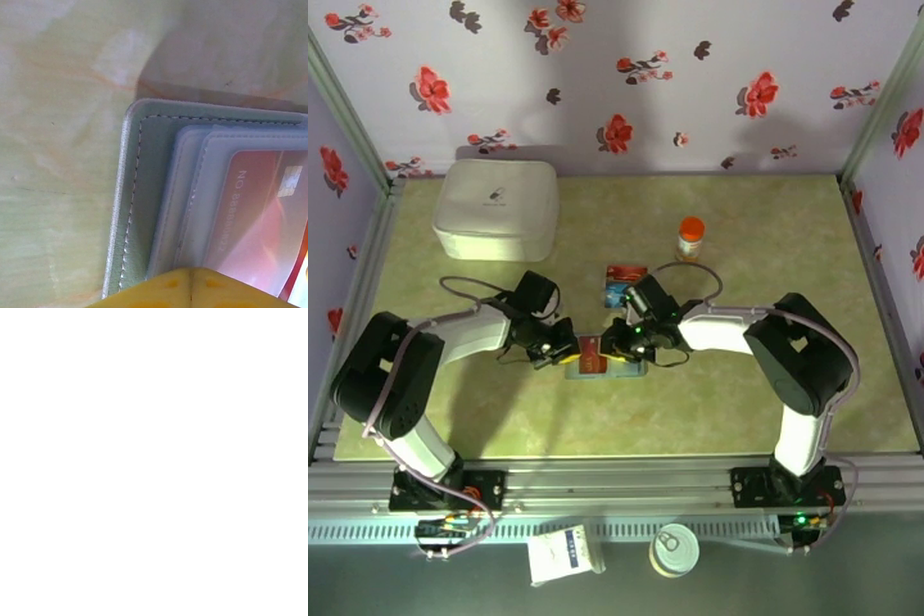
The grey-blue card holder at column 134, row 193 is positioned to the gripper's left.
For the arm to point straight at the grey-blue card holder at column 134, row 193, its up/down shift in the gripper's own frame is 2.9 cm up.
